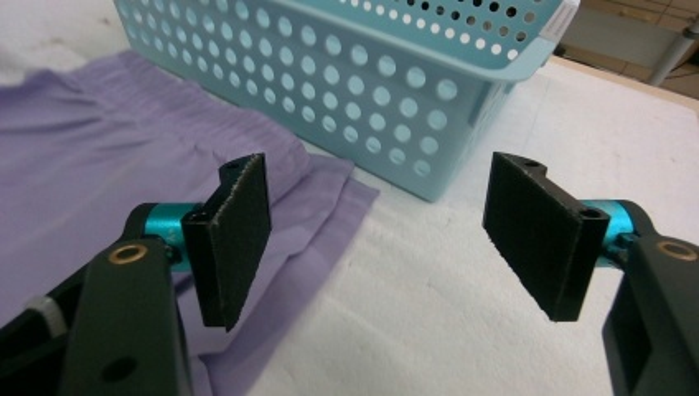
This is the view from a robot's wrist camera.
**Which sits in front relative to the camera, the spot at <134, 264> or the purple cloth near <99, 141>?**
the spot at <134, 264>

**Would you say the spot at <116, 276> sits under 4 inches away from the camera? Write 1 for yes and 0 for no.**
1

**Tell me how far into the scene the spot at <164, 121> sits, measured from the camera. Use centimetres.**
19.6 centimetres

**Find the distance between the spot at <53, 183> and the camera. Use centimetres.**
17.5 centimetres

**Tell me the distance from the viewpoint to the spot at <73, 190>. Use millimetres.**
173 millimetres

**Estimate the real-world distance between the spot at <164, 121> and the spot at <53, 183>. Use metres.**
0.060 metres

